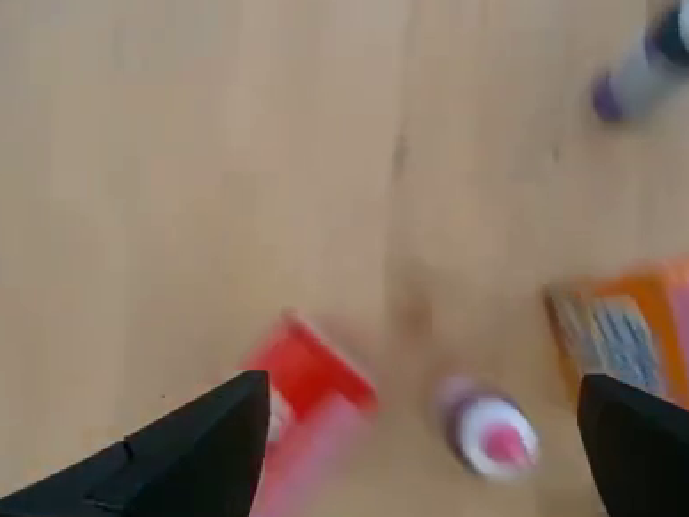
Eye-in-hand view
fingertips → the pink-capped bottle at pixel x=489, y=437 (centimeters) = 12
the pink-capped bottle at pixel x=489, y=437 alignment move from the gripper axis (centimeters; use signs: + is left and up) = -3, -7
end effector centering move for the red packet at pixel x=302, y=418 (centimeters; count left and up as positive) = +3, -5
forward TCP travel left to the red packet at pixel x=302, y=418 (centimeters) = 7
